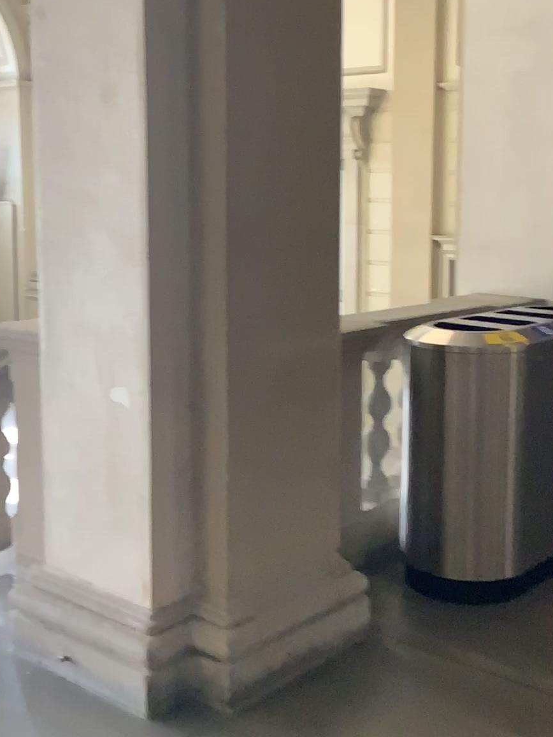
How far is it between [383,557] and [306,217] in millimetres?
1772

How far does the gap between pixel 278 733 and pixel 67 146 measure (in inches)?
73.7

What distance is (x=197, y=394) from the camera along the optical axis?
315cm

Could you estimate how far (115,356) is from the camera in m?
3.11

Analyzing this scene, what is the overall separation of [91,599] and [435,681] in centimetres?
112

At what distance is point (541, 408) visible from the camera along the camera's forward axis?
12.7 feet

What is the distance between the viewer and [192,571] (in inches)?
129

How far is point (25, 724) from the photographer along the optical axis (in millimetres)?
3047

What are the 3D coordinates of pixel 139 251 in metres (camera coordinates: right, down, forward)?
(-0.40, -0.35, 2.99)

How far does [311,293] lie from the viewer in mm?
3240

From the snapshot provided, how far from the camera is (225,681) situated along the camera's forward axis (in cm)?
313

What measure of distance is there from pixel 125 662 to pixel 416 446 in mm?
1518

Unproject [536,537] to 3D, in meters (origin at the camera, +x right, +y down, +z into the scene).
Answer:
(1.01, 0.66, 4.00)

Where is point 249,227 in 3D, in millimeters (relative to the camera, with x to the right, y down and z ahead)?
(-84, -437, 3121)

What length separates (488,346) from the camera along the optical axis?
3675 millimetres

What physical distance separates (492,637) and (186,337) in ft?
4.99

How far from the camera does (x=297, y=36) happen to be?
122 inches
